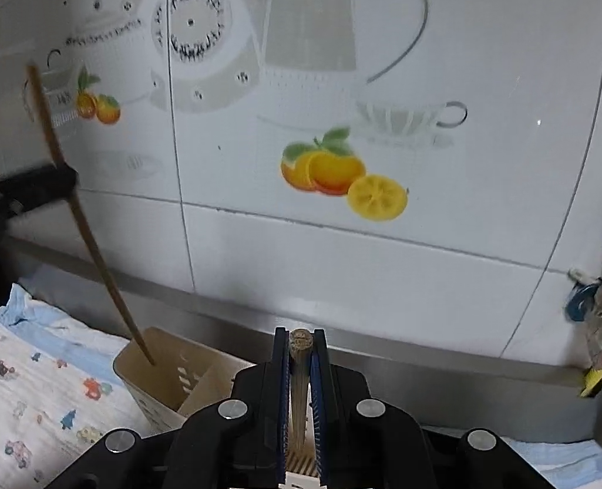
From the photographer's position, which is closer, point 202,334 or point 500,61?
point 500,61

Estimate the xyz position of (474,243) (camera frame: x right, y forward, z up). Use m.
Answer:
(0.139, 0.265, 0.001)

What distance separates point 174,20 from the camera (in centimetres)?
23.6

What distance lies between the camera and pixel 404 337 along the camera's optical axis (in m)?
0.33

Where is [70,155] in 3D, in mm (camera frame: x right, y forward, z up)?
(-258, 339, 101)

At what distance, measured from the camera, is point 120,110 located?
0.956 ft

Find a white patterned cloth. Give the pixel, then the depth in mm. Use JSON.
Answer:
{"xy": [20, 414], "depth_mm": 323}

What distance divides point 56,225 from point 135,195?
0.593 feet

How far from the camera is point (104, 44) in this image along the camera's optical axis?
25.9cm

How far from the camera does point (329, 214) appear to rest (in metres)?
0.29

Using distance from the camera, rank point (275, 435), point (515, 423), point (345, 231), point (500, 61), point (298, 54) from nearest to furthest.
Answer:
point (275, 435), point (500, 61), point (298, 54), point (345, 231), point (515, 423)

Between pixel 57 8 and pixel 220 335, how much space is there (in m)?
0.39

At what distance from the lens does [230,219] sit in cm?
32.1

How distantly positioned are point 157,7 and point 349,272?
0.28 metres

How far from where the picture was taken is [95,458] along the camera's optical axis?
0.188 ft

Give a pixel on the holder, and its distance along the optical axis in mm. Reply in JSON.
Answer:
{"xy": [167, 373], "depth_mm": 320}

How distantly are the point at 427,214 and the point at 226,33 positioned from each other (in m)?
0.20

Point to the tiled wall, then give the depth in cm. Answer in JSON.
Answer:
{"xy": [355, 232], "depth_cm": 29.3}

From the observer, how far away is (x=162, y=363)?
1.022 feet

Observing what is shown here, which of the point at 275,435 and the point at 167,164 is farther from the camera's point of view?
the point at 167,164
